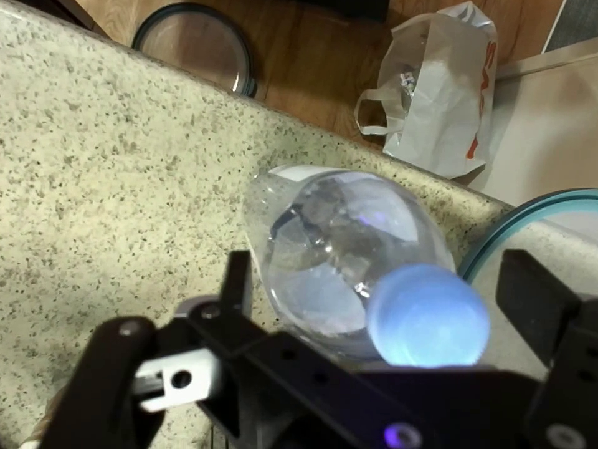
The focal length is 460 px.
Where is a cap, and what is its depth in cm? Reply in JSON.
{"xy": [429, 315], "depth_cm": 12.5}
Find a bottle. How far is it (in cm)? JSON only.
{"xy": [321, 249], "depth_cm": 17.6}
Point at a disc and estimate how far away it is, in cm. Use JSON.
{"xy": [589, 202], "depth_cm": 40.4}
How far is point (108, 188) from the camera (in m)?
0.34
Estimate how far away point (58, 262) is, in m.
0.34
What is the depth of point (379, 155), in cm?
37.6
